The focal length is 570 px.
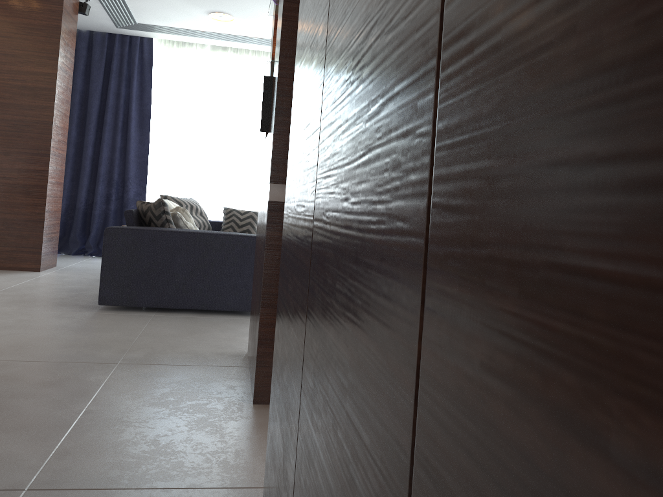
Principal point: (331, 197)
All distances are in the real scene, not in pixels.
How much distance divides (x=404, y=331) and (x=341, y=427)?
0.71 ft

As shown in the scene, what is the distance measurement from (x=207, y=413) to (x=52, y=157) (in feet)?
12.7

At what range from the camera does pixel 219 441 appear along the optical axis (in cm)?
163

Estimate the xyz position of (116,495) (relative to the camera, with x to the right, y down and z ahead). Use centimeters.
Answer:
(-49, 67, 129)

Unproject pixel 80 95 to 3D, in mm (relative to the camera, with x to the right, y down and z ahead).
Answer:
(-2850, -1160, 6496)

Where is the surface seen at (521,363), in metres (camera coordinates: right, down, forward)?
(0.08, 0.07, 0.23)

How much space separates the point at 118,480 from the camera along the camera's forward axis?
136cm

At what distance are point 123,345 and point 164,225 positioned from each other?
1114 millimetres

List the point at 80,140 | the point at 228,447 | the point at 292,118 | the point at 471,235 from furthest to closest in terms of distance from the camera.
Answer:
the point at 80,140, the point at 228,447, the point at 292,118, the point at 471,235

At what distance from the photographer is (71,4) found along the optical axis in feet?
16.9

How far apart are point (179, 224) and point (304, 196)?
3.02 meters

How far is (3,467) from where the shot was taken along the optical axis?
1.39 m

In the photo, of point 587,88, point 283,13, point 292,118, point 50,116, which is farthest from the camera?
point 50,116

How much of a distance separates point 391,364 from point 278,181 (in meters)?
1.61

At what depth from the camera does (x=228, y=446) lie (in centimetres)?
160

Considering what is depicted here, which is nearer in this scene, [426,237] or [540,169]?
[540,169]

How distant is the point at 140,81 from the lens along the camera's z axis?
261 inches

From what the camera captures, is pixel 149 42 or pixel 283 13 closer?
pixel 283 13

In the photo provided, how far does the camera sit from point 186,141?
6.73 m

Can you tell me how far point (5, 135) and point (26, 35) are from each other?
0.87 m

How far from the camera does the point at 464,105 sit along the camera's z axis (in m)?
0.31

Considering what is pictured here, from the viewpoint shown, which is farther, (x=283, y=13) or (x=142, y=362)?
(x=142, y=362)

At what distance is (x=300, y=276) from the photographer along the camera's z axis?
3.08 feet
